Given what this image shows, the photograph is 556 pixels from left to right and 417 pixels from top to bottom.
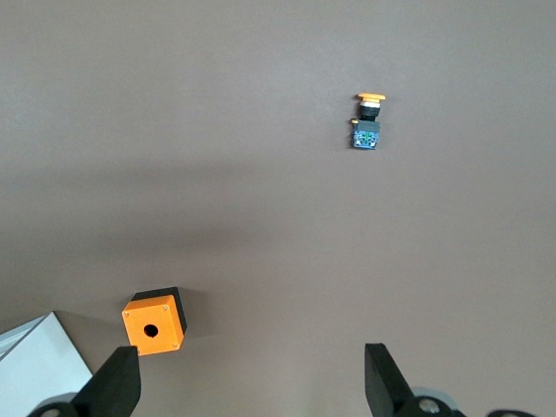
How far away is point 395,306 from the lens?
64.3cm

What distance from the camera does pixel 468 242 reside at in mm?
621

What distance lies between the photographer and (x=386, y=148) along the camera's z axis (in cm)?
58.3

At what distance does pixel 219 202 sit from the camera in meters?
0.595

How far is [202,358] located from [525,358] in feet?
1.871

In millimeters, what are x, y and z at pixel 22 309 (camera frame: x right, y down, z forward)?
(-422, 166, 626)

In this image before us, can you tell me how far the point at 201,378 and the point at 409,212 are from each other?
0.453m

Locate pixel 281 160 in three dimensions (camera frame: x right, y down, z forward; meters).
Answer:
(0.005, -0.073, 0.583)

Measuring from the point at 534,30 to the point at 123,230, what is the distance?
0.679 m

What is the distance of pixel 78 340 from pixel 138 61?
46.3 cm

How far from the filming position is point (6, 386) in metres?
0.479

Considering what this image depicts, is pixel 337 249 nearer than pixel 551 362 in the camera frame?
Yes

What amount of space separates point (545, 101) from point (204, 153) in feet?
1.700

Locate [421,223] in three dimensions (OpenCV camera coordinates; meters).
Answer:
(0.229, 0.025, 0.612)

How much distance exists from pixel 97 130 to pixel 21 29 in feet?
0.545

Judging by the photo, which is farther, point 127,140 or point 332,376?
point 332,376

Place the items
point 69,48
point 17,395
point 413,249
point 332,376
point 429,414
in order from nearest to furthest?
point 429,414, point 17,395, point 69,48, point 413,249, point 332,376

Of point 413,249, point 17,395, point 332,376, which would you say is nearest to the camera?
point 17,395

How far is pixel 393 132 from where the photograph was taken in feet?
1.897

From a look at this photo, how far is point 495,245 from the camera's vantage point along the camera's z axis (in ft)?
2.045

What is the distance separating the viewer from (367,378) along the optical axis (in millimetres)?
147

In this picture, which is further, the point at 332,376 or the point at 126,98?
the point at 332,376

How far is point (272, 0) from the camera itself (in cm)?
53.2
